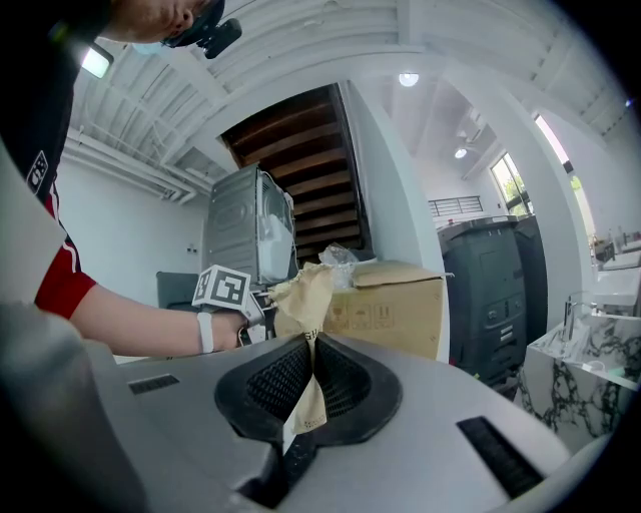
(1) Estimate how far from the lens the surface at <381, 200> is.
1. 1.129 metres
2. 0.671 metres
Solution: 1
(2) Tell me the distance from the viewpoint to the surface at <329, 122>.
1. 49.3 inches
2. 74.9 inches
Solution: 1
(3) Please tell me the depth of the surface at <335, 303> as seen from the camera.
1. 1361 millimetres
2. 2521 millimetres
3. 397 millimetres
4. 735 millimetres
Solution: 3
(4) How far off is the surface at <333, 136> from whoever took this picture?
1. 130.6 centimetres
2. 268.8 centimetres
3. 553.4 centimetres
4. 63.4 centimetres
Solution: 1
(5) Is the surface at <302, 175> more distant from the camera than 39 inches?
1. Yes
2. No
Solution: 1
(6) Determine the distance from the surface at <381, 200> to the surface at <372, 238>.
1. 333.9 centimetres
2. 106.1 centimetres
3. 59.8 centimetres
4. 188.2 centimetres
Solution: 2
